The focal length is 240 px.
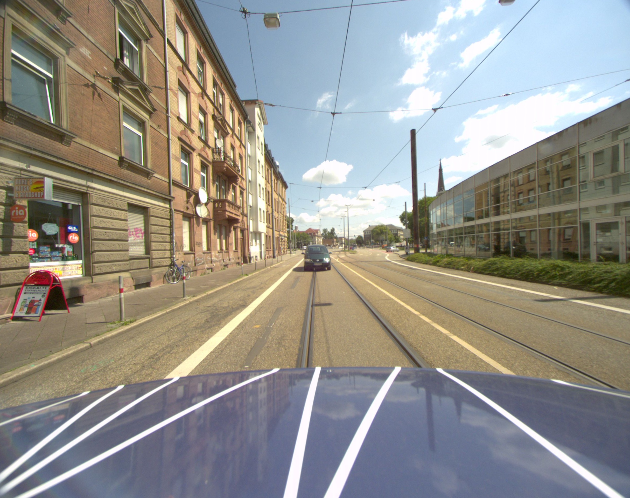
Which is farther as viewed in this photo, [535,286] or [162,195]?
[162,195]

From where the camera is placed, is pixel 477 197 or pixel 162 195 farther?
pixel 477 197

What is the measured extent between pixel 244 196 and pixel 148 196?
13.4 metres

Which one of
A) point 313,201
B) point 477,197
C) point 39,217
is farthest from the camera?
point 313,201

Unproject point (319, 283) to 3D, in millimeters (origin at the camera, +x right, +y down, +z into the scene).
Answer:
(222, 1547, 10668)

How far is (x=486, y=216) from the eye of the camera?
1997 centimetres

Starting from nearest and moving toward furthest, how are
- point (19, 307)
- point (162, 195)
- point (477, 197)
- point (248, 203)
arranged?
point (19, 307) < point (162, 195) < point (477, 197) < point (248, 203)

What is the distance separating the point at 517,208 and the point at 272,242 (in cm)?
2851

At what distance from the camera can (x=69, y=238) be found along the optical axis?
7024 mm

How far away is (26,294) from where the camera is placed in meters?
5.49

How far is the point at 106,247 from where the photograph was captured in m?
7.83

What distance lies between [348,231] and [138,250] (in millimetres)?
66382

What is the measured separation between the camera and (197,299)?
8245 mm

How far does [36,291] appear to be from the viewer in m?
5.50

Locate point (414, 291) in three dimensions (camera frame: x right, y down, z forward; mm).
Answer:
(3396, 1428, 7964)

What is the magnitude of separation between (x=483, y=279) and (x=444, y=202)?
757 inches

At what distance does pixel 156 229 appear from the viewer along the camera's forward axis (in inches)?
406

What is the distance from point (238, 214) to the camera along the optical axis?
61.3 ft

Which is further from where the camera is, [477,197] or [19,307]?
[477,197]

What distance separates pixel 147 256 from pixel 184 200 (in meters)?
3.92

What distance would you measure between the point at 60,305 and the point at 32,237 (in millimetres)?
1982

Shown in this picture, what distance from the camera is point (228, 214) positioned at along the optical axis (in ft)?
53.7

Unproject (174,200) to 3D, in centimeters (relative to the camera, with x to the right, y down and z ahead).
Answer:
(-687, -236, 1168)
